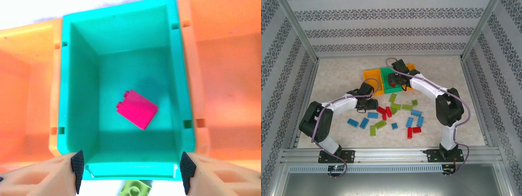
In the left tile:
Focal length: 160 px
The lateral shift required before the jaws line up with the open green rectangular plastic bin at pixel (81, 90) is 5.6 centimetres left.
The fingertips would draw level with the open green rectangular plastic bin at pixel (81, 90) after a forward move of 10.2 centimetres.
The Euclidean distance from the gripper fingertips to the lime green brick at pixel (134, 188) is 12.2 centimetres.
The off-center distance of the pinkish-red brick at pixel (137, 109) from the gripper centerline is 0.7 centimetres right.
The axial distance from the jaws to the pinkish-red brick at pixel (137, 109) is 8.7 centimetres.
